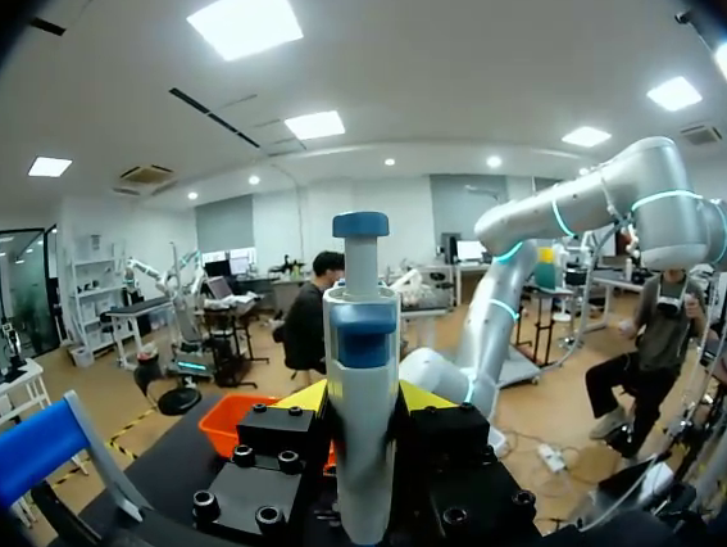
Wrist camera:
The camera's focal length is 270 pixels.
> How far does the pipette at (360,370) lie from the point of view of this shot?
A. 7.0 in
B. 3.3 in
B.
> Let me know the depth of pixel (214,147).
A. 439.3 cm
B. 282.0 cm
B.
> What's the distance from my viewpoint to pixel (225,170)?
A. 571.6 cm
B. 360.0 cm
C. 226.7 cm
B.
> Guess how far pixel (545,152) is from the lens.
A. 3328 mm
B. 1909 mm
A.
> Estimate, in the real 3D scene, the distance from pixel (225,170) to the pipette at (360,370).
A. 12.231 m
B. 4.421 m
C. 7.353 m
B.
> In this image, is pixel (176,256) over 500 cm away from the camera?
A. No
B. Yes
A.
